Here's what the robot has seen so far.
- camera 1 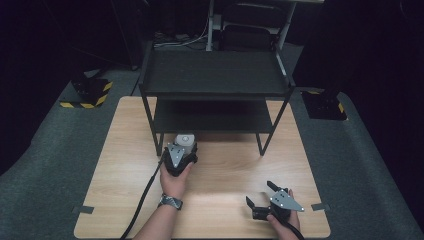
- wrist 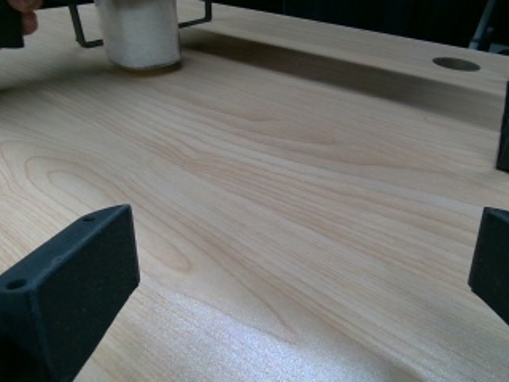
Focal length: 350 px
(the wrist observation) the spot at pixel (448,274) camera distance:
175 mm
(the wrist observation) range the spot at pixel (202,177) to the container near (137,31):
237 mm
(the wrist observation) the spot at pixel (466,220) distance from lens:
210 mm
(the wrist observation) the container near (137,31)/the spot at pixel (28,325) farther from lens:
the container near (137,31)
